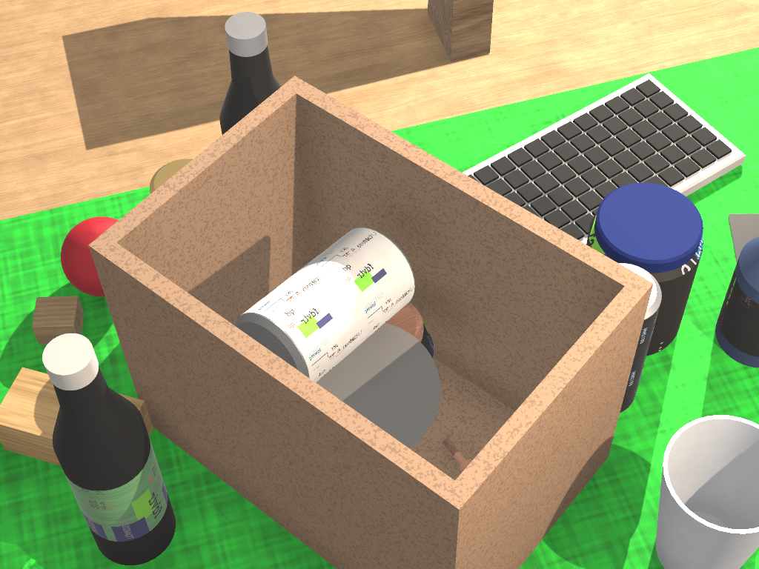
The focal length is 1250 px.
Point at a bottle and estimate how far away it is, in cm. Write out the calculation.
Pixel: (107, 457)
Opposite edges: (60, 463), (148, 434)
Span in the image = √((148 − 60)² + (463 − 434)²) = 93 px
Actual span ≈ 5.8 cm
Depth = focal length × actual span ÷ span in the image = 1250 × 5.8 ÷ 93 = 78.0 cm
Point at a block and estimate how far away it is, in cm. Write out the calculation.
Pixel: (56, 317)
Opposite edges: (32, 321), (83, 319)
Span in the image = √((83 − 32)² + (321 − 319)²) = 51 px
Actual span ≈ 4.0 cm
Depth = focal length × actual span ÷ span in the image = 1250 × 4.0 ÷ 51 = 98.0 cm
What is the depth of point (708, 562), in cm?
84.4
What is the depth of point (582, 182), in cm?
110.1
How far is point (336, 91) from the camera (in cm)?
247.8
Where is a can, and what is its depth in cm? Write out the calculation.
Pixel: (333, 302)
Opposite edges: (301, 268), (363, 340)
Span in the image = √((363 − 301)² + (340 − 268)²) = 95 px
Actual span ≈ 6.4 cm
Depth = focal length × actual span ÷ span in the image = 1250 × 6.4 ÷ 95 = 84.2 cm
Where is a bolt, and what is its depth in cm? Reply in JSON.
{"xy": [456, 454], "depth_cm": 94.6}
